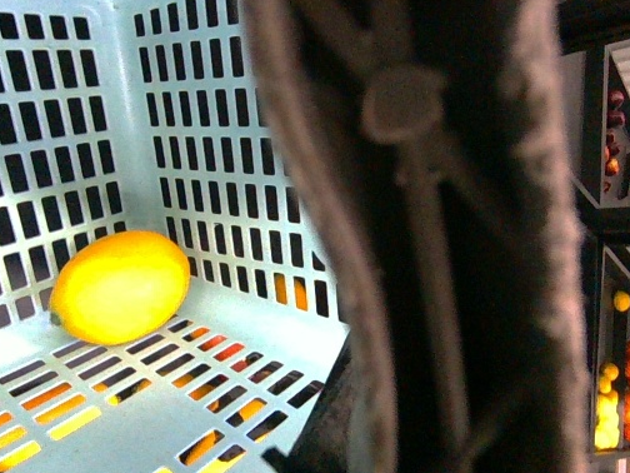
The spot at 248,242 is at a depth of 0.31 meters.
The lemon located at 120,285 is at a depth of 0.30 meters.
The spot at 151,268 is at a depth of 0.31 meters.
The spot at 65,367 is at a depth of 0.29 meters.
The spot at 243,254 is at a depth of 0.32 meters.
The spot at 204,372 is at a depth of 0.28 meters.
